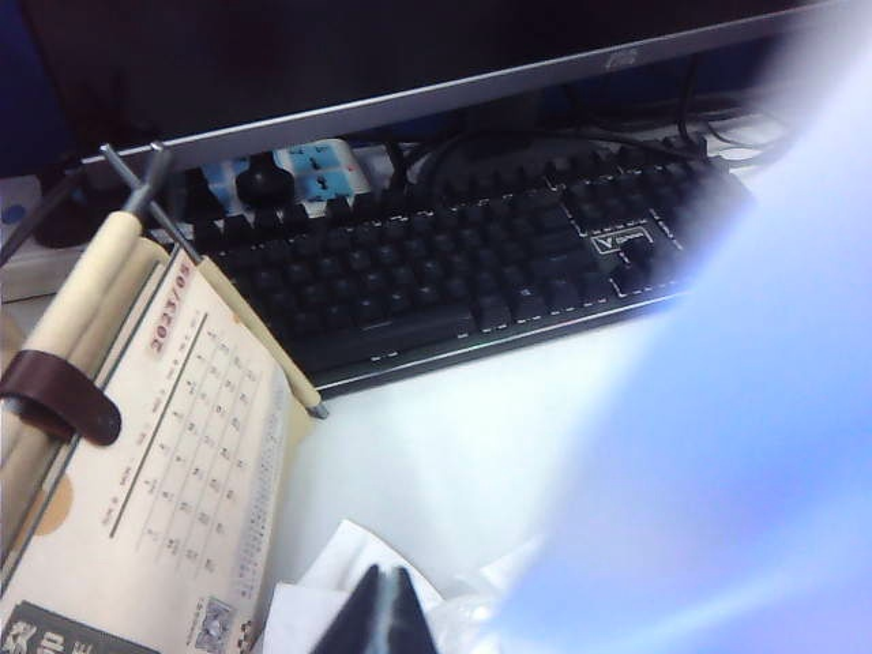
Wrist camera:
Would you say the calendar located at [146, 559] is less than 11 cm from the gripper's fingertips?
no
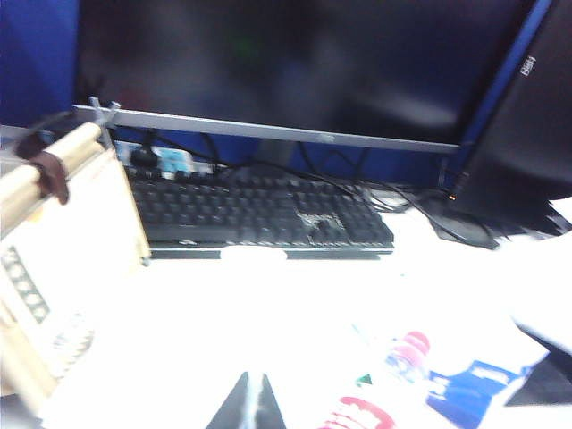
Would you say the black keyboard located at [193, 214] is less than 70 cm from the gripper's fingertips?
yes
